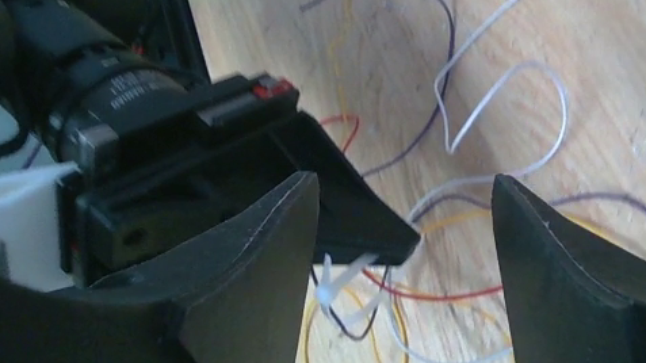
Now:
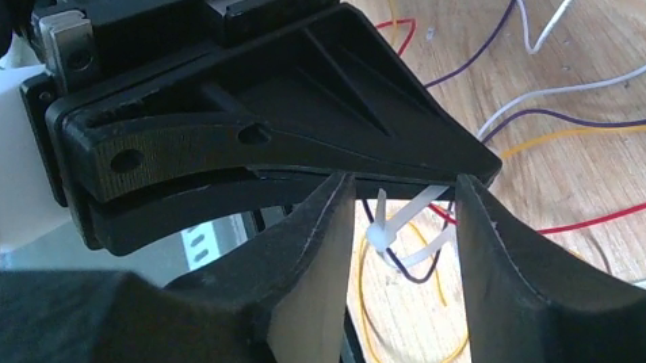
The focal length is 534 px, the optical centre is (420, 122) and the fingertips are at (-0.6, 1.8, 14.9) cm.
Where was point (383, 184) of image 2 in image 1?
[328, 252]
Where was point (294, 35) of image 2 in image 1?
[261, 137]
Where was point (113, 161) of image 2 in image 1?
[125, 238]
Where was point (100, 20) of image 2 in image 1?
[120, 131]
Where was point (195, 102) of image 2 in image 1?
[186, 191]
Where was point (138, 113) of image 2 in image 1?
[146, 200]
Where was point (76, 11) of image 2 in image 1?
[105, 124]
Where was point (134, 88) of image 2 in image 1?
[142, 181]
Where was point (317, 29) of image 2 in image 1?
[279, 131]
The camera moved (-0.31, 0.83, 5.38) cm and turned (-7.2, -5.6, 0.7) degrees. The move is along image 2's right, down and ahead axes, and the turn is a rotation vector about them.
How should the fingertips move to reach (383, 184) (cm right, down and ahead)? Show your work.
Match in image 1: (328, 252)
Lens distortion: small
With the camera's turn undone = (328, 252) rotated by (7.2, 5.6, -0.7) degrees = (384, 182)
Disparity in y = 182 - 184 = -2 px, too small to triangulate
Depth by eye ~ 17.0 cm
Right of the camera = (x - centre x) * depth / focal length = (383 - 420) * 17.0 / 534 = -1.2 cm
Down from the camera = (y - centre y) * depth / focal length = (184 - 122) * 17.0 / 534 = 2.0 cm
From the fingertips = (right, down, depth) - fingertips = (-1.2, 2.0, 17.0) - (-0.6, 1.8, 14.9) = (-0.6, 0.2, 2.1) cm
Would closing now pinch that exact spot? maybe
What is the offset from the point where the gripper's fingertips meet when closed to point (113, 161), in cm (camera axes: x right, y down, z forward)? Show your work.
Match in image 1: (125, 238)
Lens distortion: small
With the camera's turn undone = (125, 238) rotated by (7.2, 5.6, -0.7) degrees = (196, 169)
Disparity in x = 196 - 113 = 83 px
Pixels from centre = 196 - 420 = -224 px
Depth = (focal length * move right - pixels from centre * move ahead) / disparity = (534 * (-0.31) - (-224) * 5.38) / 83 = (-165.54 - (-1205.12)) / 83 = 1039.58 / 83 = 12.5 cm
Right of the camera = (x - centre x) * depth / focal length = (113 - 420) * 12.5 / 534 = -7.2 cm
Down from the camera = (y - centre y) * depth / focal length = (161 - 122) * 12.5 / 534 = 0.9 cm
From the fingertips = (right, down, depth) - fingertips = (-7.2, 0.9, 12.5) - (-0.6, 1.8, 14.9) = (-6.6, -0.9, -2.4) cm
Would closing now pinch that exact spot? no
